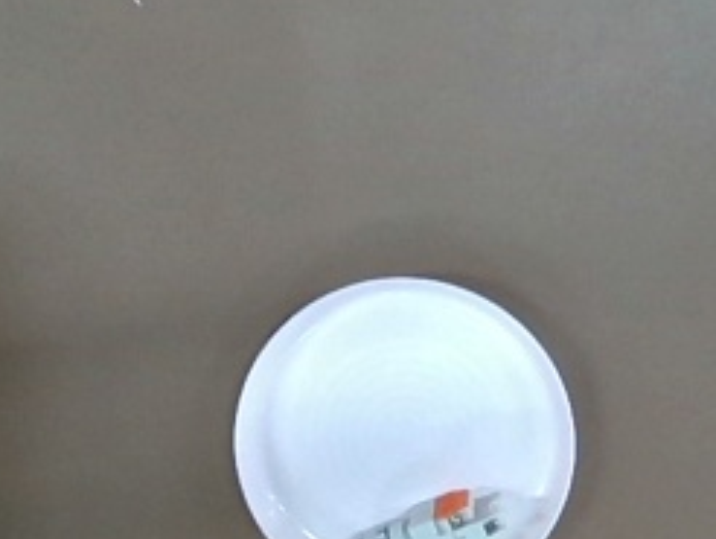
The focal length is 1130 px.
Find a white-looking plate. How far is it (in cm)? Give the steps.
Pixel: (403, 391)
Opposite edges: (237, 442), (574, 442)
Size in pixels = 574 - 237 = 337 px
Actual size: about 18.3 cm
Distance from the camera = focal length * actual size / size in pixels = 1130 * 18.3 / 337 = 61.4 cm
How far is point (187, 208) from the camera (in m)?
0.614
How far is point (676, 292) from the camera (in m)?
0.610
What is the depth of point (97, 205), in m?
0.615
